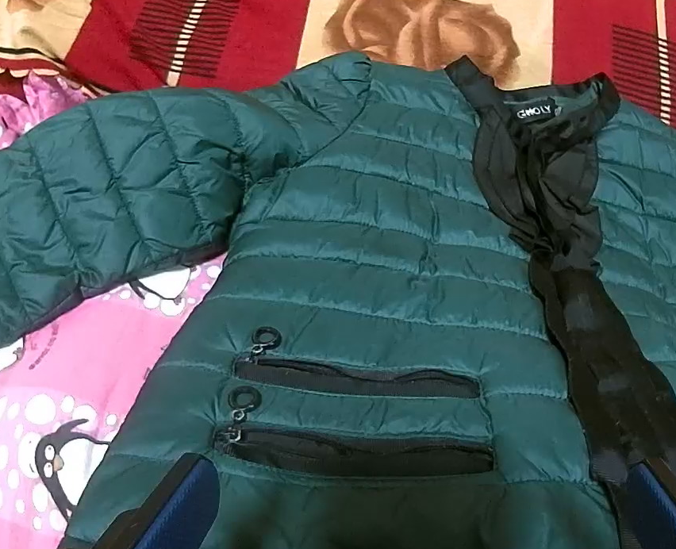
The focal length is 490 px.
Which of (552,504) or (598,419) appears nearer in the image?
(552,504)

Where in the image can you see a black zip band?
[595,334]

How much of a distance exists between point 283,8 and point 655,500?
1.835 feet

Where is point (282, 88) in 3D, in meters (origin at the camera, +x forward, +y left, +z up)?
(0.421, 0.054, 0.168)

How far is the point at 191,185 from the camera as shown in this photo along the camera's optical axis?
32.0 cm

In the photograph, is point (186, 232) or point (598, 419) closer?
point (598, 419)

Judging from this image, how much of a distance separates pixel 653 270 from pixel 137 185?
399mm

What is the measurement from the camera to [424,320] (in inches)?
10.00

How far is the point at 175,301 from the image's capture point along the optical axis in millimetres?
290

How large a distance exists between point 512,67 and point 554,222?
206 millimetres

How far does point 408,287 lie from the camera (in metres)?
0.274

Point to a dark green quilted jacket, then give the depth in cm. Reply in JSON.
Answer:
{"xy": [380, 255], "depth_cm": 29.8}

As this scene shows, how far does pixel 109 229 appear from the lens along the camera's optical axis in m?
0.289

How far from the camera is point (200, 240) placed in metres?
0.320

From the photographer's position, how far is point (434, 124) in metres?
0.404

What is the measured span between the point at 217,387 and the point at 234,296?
0.065 m

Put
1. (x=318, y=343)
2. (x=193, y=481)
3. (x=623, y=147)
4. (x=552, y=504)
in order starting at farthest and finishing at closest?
1. (x=623, y=147)
2. (x=318, y=343)
3. (x=552, y=504)
4. (x=193, y=481)

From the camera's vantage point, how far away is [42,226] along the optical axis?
280mm

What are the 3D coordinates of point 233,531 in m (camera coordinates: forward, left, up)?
(0.151, 0.039, -0.087)
